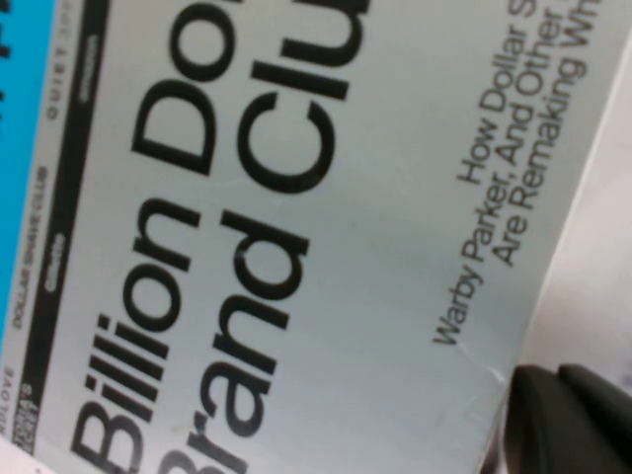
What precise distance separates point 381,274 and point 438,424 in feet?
0.12

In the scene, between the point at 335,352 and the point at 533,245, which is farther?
the point at 335,352

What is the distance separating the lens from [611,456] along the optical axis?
82 mm

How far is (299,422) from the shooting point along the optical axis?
153mm

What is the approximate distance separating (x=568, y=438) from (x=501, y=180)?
5.7cm

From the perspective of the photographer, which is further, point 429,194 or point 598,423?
point 429,194

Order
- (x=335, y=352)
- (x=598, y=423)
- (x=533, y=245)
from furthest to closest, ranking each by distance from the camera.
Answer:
1. (x=335, y=352)
2. (x=533, y=245)
3. (x=598, y=423)

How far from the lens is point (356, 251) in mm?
140

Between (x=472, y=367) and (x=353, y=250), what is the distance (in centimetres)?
3.8

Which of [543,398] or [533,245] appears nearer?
[543,398]

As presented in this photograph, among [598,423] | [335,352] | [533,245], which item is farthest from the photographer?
[335,352]

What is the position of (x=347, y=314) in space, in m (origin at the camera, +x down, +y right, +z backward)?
(0.015, 0.008, -0.143)

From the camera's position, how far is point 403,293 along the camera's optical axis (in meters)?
0.14

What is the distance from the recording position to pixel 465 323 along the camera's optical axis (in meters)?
0.13

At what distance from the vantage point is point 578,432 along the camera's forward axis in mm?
88

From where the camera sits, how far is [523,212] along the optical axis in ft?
0.41

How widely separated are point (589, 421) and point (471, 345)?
0.04 metres

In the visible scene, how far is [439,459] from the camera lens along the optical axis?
0.458 feet

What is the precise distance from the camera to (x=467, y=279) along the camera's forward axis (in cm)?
13.1

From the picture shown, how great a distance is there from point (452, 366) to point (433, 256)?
0.03 metres

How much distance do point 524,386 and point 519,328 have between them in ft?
0.08

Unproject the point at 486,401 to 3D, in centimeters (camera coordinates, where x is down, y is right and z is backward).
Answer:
(3.4, 3.8, -13.4)

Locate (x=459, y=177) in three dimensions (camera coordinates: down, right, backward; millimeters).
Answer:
(-16, 31, -128)
